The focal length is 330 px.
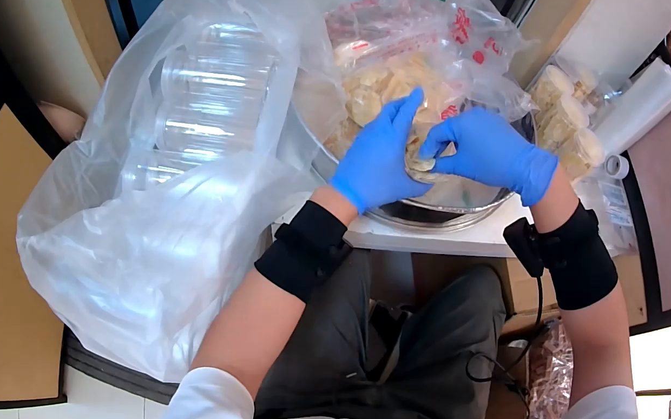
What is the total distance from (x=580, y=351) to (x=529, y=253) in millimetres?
135

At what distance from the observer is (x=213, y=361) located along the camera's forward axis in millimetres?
287

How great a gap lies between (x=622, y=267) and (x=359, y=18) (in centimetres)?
76.1

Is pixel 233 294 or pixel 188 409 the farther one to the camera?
pixel 233 294

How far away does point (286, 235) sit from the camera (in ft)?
1.174

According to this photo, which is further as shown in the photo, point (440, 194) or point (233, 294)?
point (440, 194)

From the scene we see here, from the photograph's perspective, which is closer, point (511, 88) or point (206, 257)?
point (206, 257)

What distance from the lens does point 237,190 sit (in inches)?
11.94

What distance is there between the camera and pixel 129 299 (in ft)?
0.769

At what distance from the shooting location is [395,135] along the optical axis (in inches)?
14.22

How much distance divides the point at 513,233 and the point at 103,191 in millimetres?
514

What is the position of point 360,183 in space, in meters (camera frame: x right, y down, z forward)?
(0.027, -0.028, 0.363)

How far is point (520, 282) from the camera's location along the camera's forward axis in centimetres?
57.8

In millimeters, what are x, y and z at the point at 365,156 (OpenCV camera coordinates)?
(33, -58, 363)

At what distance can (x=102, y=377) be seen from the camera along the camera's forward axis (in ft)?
2.391

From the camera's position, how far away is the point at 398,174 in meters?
0.369

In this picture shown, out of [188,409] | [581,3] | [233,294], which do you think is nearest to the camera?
[188,409]

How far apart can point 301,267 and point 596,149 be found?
516 millimetres

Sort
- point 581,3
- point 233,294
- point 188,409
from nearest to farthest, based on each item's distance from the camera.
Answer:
point 188,409
point 233,294
point 581,3

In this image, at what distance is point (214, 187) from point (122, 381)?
870 mm

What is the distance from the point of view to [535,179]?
0.269 metres

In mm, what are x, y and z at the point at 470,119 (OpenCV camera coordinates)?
(138, -91, 310)

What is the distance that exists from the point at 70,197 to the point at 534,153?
20.96 inches
